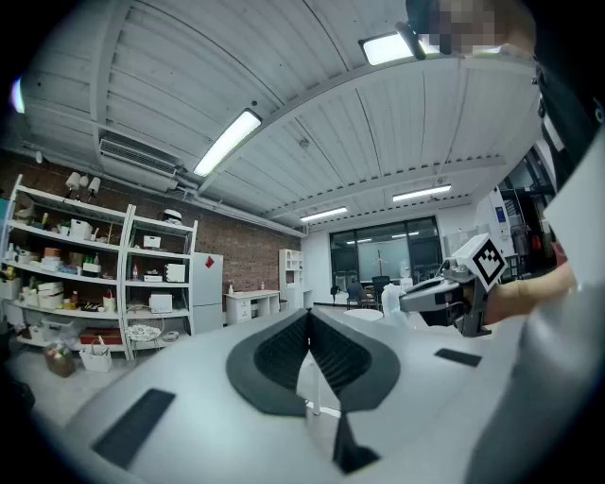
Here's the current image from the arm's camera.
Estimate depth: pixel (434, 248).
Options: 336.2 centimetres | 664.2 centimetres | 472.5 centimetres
336.2 centimetres
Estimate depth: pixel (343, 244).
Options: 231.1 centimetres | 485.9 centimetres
485.9 centimetres
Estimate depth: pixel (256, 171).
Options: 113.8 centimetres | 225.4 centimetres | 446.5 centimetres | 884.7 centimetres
225.4 centimetres
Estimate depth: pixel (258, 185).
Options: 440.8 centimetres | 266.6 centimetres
266.6 centimetres
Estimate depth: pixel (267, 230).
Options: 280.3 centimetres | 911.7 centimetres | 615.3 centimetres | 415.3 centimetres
415.3 centimetres
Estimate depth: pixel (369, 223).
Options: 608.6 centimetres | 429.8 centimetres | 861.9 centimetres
429.8 centimetres
